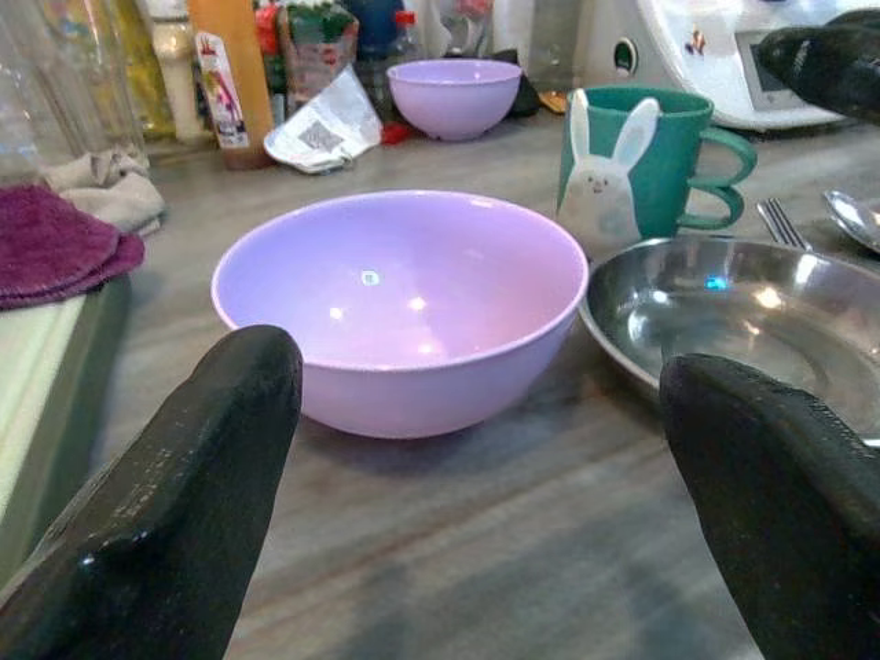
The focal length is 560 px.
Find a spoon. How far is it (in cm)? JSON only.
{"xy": [853, 217], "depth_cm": 35.5}
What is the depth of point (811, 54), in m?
0.225
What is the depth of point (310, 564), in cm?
18.0
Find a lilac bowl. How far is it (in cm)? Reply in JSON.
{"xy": [398, 304], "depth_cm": 27.0}
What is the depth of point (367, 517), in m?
0.194
